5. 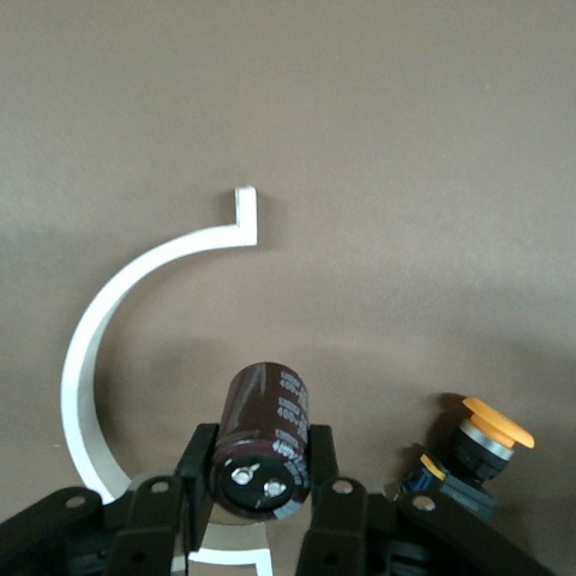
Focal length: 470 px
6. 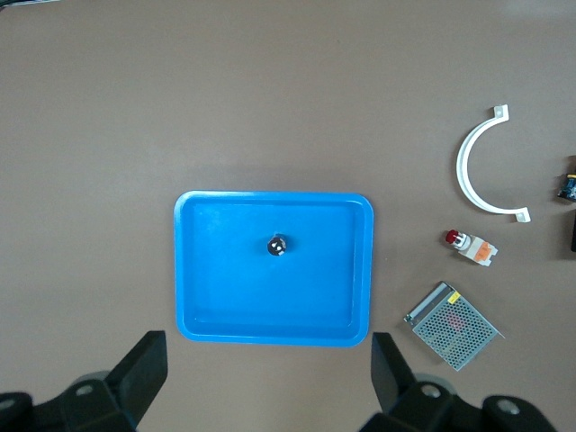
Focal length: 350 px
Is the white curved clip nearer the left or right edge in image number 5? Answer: left
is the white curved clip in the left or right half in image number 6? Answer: right
